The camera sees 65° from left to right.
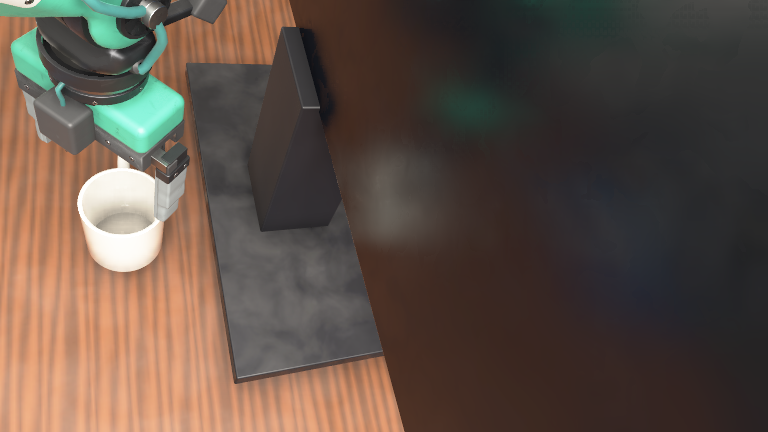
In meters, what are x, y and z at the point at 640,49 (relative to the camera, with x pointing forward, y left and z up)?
(0.194, -0.083, 0.054)

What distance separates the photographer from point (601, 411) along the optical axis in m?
0.223

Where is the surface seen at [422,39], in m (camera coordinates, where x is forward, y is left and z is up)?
(0.325, -0.021, 0.096)

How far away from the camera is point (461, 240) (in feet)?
0.998

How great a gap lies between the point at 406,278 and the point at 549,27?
0.182m

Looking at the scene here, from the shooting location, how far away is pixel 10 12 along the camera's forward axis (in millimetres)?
283

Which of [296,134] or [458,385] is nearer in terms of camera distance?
[458,385]

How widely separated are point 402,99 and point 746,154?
21.4 centimetres

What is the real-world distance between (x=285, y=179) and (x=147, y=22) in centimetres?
25.3

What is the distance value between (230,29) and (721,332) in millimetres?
774

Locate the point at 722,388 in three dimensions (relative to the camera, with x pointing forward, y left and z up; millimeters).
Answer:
(176, -100, -51)

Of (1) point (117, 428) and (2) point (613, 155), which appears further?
(1) point (117, 428)

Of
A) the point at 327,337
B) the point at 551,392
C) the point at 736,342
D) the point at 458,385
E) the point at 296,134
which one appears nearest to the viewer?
the point at 736,342

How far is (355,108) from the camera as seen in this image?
42.0 cm

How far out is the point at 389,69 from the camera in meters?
0.365

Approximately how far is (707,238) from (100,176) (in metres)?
0.536

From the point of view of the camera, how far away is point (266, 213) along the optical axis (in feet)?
2.063

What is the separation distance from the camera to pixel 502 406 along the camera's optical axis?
282 millimetres

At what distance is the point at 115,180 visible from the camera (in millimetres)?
586

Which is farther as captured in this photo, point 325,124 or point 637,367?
point 325,124

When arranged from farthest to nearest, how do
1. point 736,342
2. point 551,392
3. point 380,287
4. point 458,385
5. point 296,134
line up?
point 296,134
point 380,287
point 458,385
point 551,392
point 736,342

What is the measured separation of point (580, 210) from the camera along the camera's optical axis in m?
0.225

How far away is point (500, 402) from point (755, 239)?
0.500 ft
